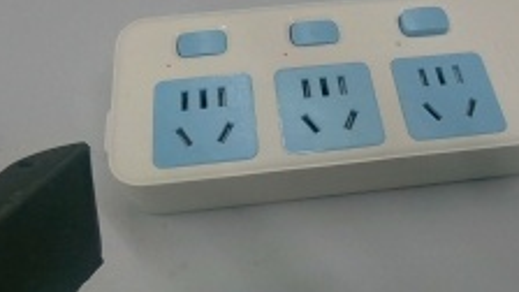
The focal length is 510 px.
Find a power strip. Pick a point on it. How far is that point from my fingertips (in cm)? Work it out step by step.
Where the fingertips would meet: at (335, 156), depth ≈ 11.2 cm
Power strip: at (334, 98), depth ≈ 17.4 cm
Forward = object depth − fingertip depth = 17.4 − 11.2 = 6.2 cm
Right of the fingertips ≈ 0.5 cm
Down from the fingertips ≈ -1.6 cm
Distance = √(forward² + right² + down²) = √(6.2² + 0.5² + (-1.6)²) = 6.4 cm
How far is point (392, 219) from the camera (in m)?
0.183
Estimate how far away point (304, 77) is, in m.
0.179
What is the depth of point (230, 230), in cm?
18.1
